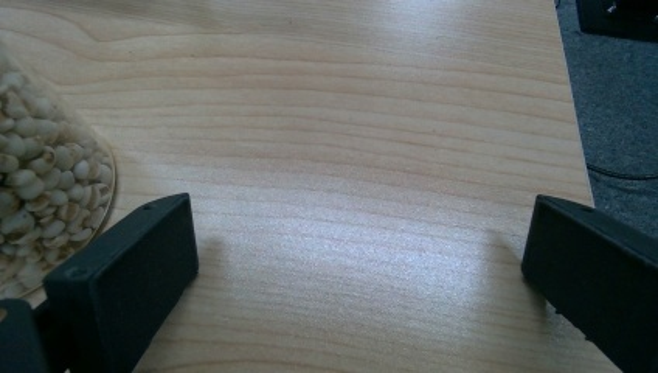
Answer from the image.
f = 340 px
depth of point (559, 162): 113 millimetres.
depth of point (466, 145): 116 millimetres.
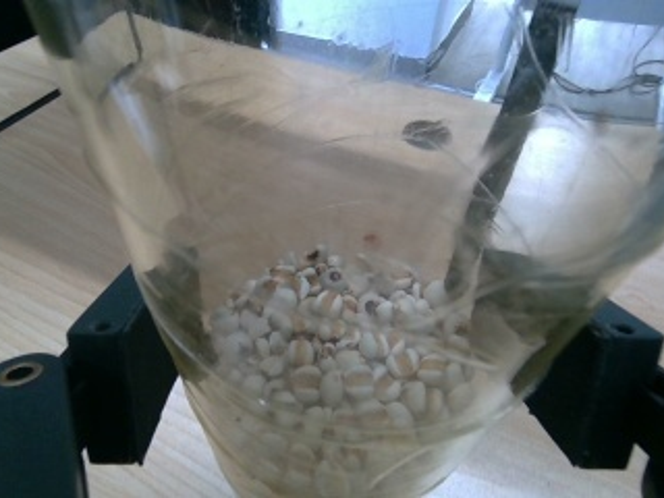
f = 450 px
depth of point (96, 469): 220 millimetres.
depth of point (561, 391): 87 millimetres.
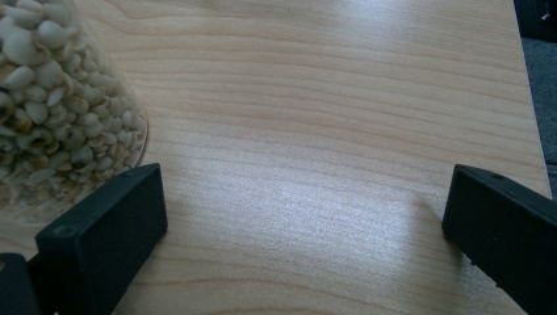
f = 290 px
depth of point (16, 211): 83 millimetres.
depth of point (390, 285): 89 millimetres.
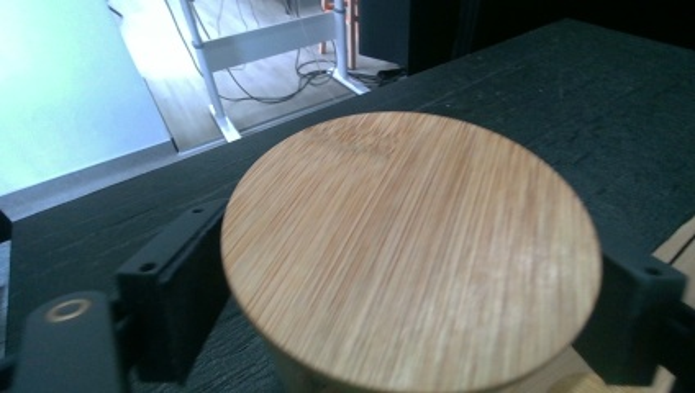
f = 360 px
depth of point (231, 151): 226 millimetres.
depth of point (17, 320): 143 millimetres.
